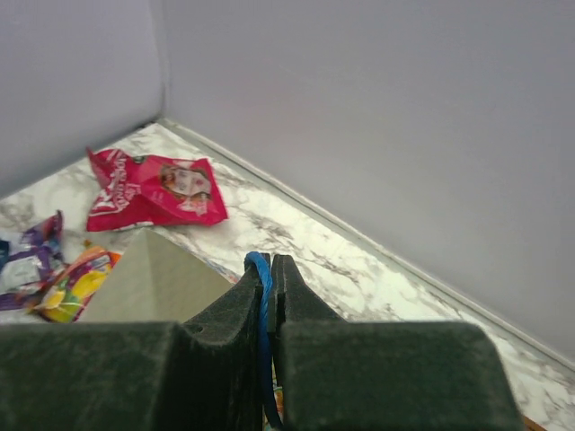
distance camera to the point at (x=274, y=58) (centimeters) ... 60.8
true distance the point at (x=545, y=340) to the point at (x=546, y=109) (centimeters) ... 41.7
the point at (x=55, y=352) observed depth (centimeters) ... 3.2
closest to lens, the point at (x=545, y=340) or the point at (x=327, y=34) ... point at (x=327, y=34)
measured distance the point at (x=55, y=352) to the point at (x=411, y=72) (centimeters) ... 54.8
